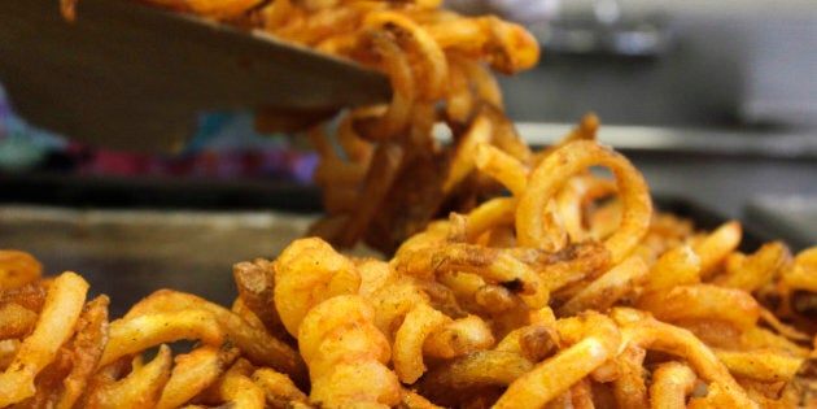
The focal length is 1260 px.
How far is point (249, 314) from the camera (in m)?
0.356
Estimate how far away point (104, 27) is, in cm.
43.6
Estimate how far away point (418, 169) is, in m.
0.501
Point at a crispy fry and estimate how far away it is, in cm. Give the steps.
Location: (558, 175)
Edges: (519, 199), (649, 198)
Apparent size = sqrt((649 - 519)**2 + (199 - 198)**2) = 130 px
Physical size ~ 4.0 cm
Depth = focal length * physical size / apparent size = 1260 * 4.0 / 130 = 38.8 cm
